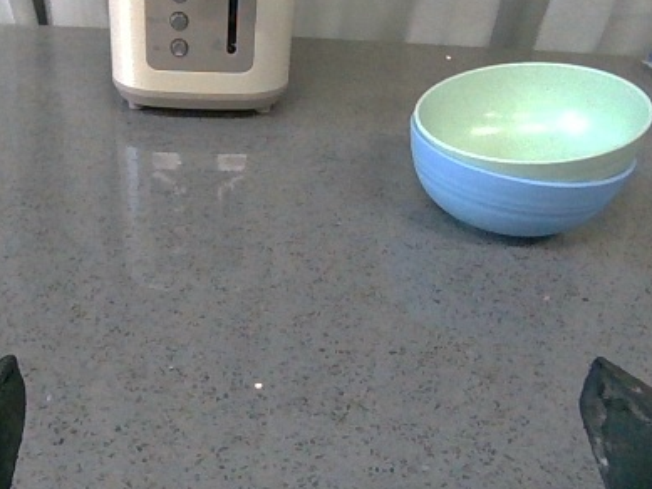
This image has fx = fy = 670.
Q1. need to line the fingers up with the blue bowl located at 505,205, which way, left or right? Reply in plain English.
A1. To line up with the blue bowl located at 505,205, the gripper must shift right.

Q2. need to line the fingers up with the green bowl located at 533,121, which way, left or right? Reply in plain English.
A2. To line up with the green bowl located at 533,121, the gripper must shift right.

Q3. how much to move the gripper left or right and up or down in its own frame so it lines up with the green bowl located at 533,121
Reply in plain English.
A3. Aligning the claw with the green bowl located at 533,121 in the gripper's frame takes 0.200 m to the right and 0.090 m down.

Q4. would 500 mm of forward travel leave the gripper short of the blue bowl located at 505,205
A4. no

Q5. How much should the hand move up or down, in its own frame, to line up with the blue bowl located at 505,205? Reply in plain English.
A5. The up/down offset of the blue bowl located at 505,205 from the tool axis, in the end effector's frame, is 0.103 m down.

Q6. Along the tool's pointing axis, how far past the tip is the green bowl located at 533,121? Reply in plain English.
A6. Measured along the approach axis, the fingertips are short of the green bowl located at 533,121 by 0.366 m.

